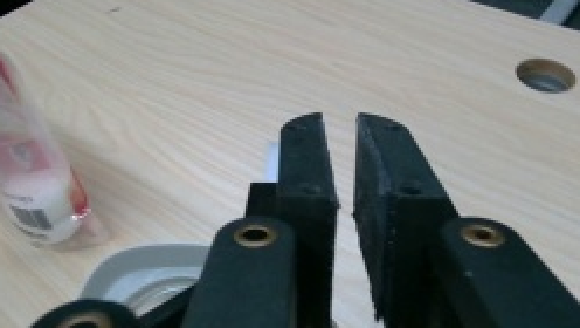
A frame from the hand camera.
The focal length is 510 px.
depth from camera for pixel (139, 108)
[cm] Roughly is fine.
45 centimetres.
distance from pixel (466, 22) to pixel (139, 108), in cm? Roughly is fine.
33 centimetres.
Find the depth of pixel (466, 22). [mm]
498 millimetres.
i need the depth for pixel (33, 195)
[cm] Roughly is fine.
30 centimetres.
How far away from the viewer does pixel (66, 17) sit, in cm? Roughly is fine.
56 centimetres.
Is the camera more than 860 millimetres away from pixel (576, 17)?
Yes.
